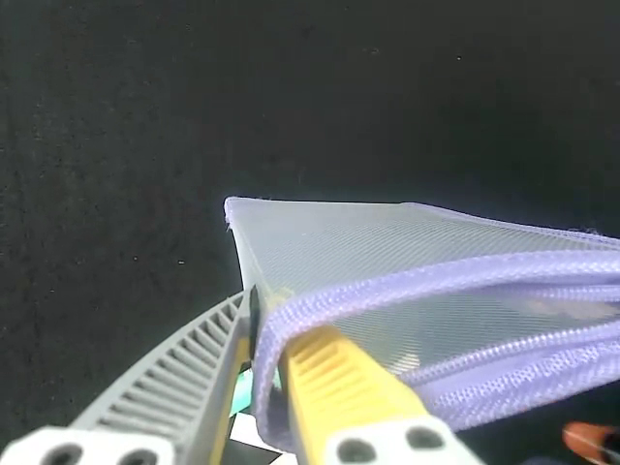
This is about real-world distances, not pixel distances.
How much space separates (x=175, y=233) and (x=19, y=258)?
0.11m

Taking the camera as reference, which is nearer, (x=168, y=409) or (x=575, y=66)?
(x=168, y=409)

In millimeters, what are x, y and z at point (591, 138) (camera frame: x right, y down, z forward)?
(205, -69, 320)

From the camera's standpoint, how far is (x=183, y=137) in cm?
32.1

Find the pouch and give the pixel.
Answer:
(387, 263)

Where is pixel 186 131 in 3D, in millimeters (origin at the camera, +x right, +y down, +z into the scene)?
(-90, -75, 322)

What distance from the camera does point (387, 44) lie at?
0.34 meters

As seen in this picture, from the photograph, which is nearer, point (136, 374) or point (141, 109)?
point (136, 374)

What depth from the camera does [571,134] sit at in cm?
32.0

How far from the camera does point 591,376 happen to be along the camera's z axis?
0.411 feet

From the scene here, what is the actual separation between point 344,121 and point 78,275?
218 millimetres

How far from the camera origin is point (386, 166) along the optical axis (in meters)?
0.32

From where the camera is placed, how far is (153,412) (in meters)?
0.08

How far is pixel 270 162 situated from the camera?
0.32m

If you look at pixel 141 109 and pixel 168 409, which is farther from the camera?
pixel 141 109

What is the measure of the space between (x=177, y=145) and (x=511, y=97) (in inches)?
9.76

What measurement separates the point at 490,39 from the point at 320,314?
12.22 inches

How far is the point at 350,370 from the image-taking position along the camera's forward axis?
0.09 meters
